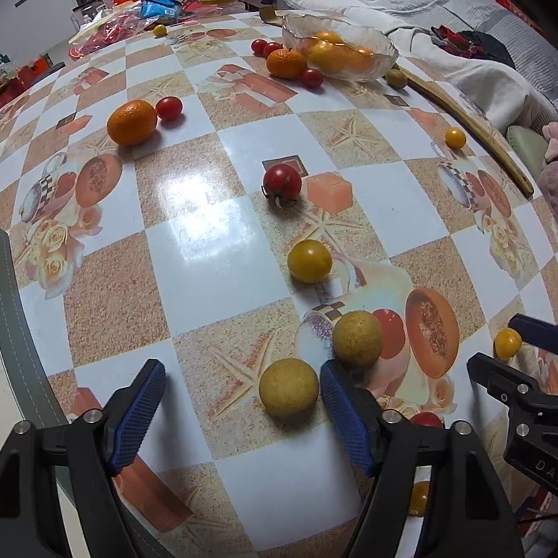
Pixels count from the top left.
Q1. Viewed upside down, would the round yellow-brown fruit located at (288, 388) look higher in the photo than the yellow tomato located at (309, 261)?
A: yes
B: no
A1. A: yes

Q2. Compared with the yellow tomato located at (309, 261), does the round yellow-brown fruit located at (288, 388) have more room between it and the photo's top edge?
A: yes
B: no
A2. A: yes

